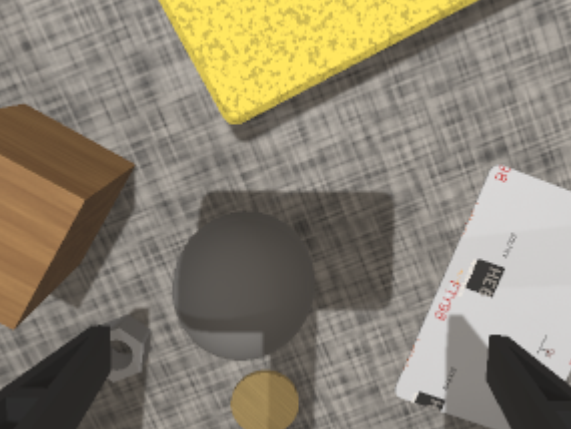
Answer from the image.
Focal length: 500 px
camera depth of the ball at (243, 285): 12.8 centimetres.
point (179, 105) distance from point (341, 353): 9.8 centimetres.
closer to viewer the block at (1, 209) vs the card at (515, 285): The block.
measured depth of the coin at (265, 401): 18.1 centimetres.
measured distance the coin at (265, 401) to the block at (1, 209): 10.5 centimetres.
